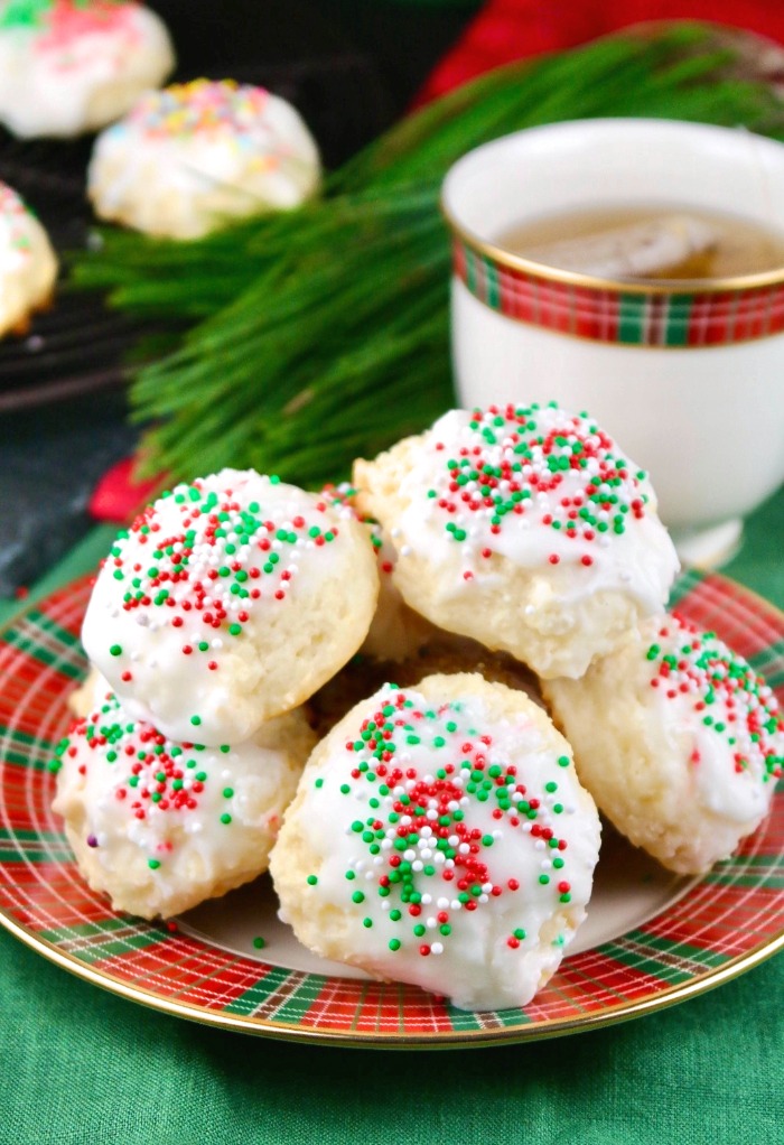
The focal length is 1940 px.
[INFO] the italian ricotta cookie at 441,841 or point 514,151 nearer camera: the italian ricotta cookie at 441,841
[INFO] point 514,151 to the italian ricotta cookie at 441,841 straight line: 18.7 cm
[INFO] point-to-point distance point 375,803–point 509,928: 2.8 cm
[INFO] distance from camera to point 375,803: 30.1 cm
